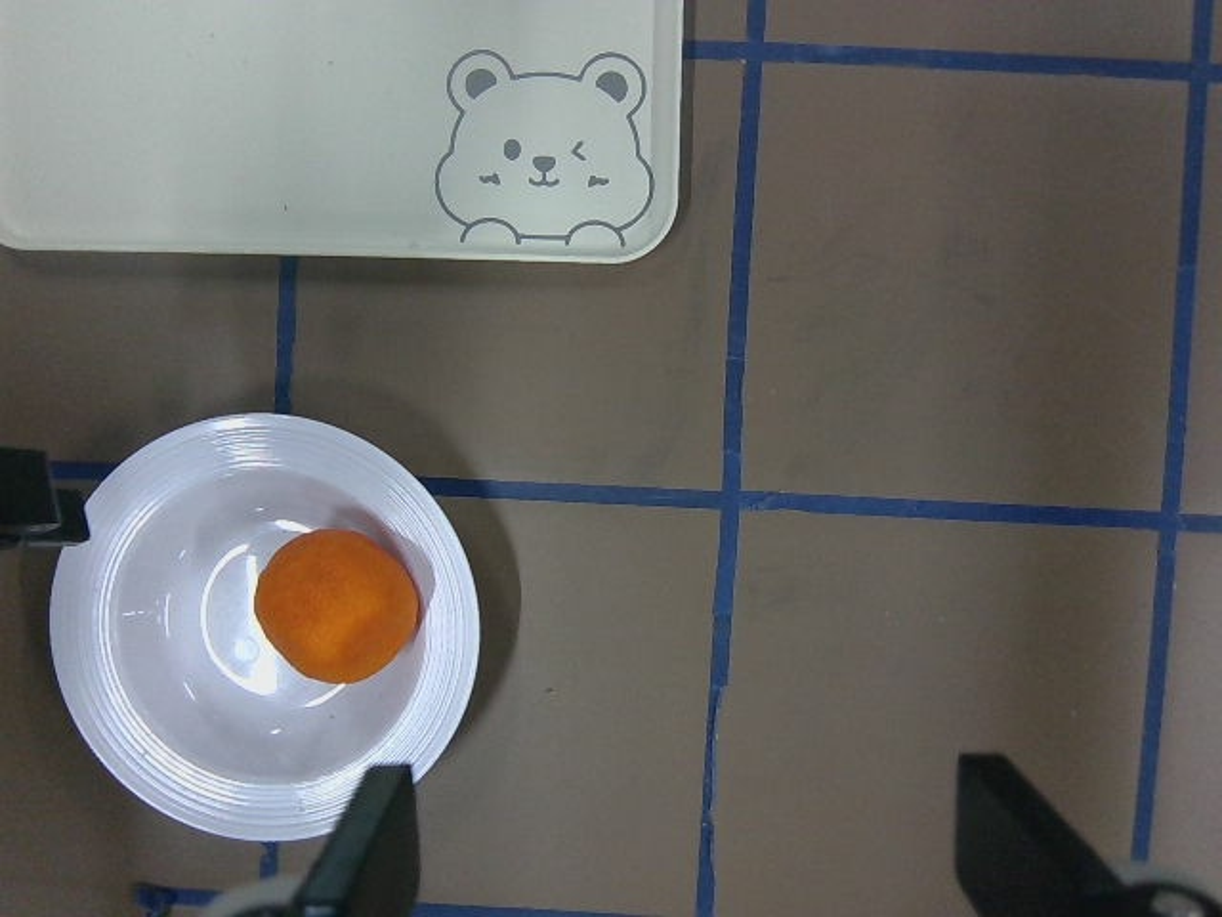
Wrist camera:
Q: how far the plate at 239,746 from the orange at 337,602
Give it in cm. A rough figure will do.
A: Looks like 13 cm.
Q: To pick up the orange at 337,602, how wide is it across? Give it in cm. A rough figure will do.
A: I'd estimate 8 cm.
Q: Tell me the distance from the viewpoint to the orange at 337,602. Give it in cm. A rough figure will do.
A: Maybe 42 cm.
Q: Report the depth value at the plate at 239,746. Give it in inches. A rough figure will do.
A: Its depth is about 19 in.
